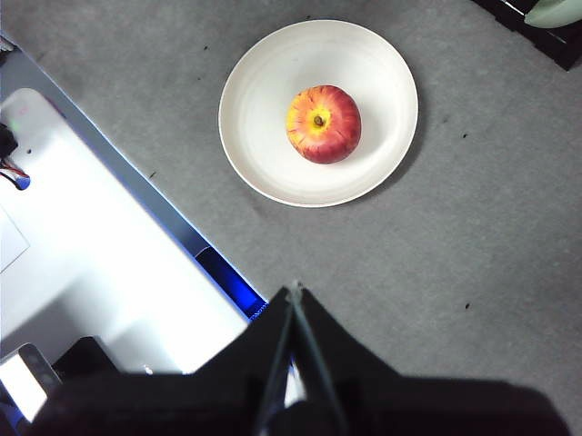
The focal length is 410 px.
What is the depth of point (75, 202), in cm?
44.5
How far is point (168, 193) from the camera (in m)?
0.440
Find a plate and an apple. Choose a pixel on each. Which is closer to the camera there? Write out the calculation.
Plate: at (320, 52), depth ≈ 43.9 cm
Apple: at (324, 123), depth ≈ 37.2 cm
Compare the depths: 37.2 < 43.9
Answer: apple
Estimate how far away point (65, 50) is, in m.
0.497
